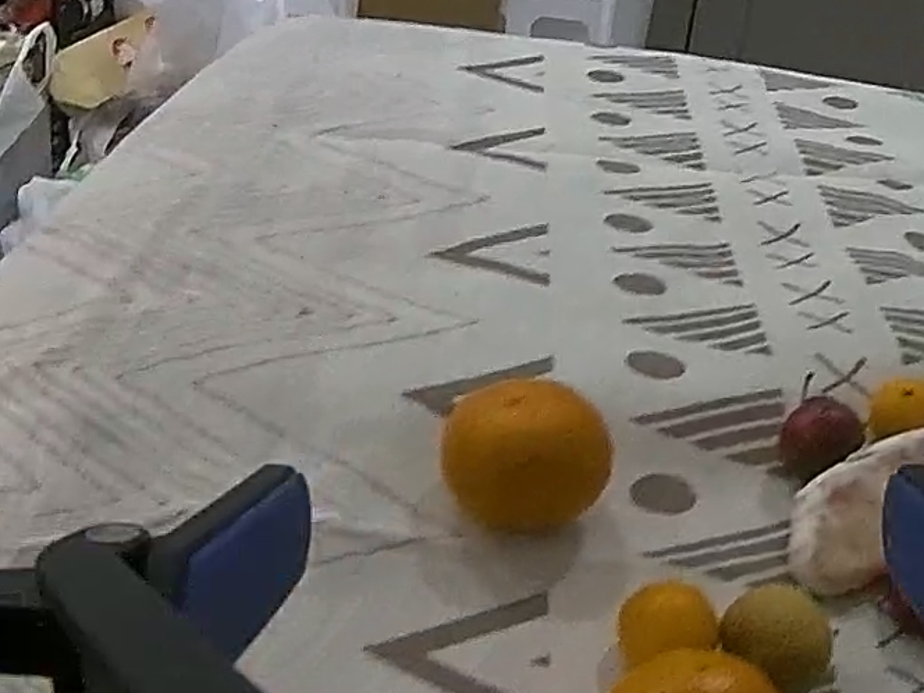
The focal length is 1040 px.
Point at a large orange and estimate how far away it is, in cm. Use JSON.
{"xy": [525, 455], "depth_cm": 25.6}
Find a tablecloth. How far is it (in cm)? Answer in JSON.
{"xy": [331, 279], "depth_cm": 34.9}
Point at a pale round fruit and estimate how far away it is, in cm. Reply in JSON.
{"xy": [777, 626], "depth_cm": 22.7}
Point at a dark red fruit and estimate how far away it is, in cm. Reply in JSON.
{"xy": [820, 433], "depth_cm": 29.4}
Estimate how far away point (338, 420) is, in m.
0.289
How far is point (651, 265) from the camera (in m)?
0.384
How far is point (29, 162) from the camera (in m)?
1.528
